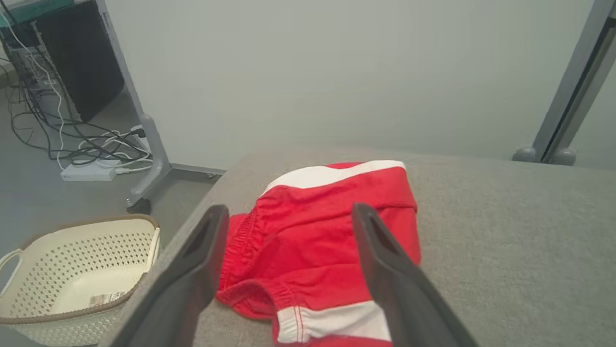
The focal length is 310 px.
Q: Is the point at <251, 93> nearer than 14 in to the camera or not? Answer yes or no.
A: No
Q: Need depth of the point at <323, 258> from the camera. (Unit: inches)
A: 9.2 in
Q: Estimate how far from the lens the point at <207, 31> is. (Unit: inches)
A: 26.6 in
Q: Please compute the straight-line distance between the point at <298, 111> and the point at <582, 56>. (Unit: inches)
A: 20.9 in
Q: The point at <325, 197> is how far from the camera? (Unit: inches)
A: 11.4 in
